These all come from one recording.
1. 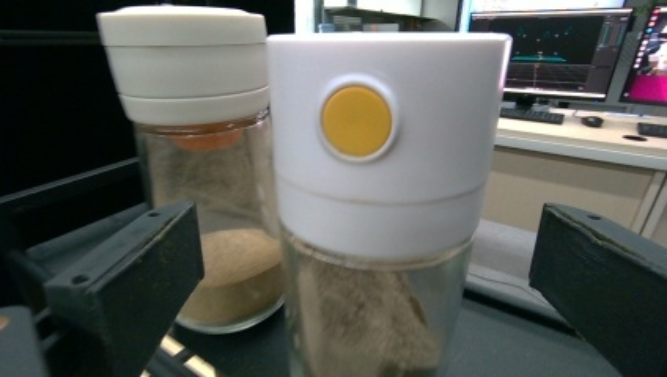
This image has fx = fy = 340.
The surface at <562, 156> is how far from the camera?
Approximately 4.3 ft
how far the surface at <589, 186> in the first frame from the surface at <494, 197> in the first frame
Approximately 1.1 ft
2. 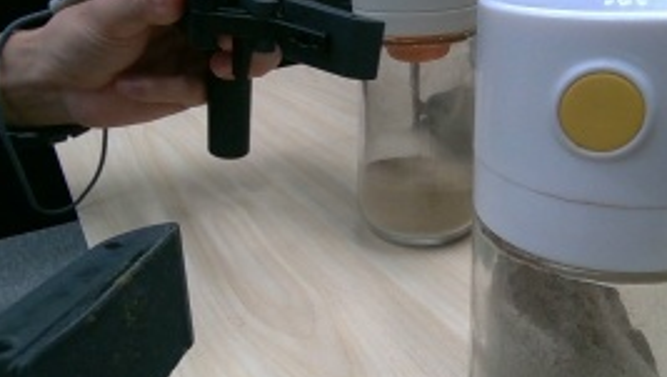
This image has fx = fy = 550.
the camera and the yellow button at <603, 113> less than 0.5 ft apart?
Yes
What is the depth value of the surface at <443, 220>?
Approximately 0.9 ft
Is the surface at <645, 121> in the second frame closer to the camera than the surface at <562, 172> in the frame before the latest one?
Yes
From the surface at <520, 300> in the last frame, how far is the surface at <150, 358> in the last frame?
Approximately 0.3 ft
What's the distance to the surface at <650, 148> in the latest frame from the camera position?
Approximately 0.3 ft
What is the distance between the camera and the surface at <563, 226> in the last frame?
Approximately 0.4 ft
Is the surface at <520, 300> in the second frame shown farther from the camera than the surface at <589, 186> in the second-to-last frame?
No
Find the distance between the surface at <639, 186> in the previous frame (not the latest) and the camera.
Approximately 4.0 ft
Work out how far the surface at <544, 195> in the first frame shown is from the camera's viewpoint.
Approximately 4.6 ft
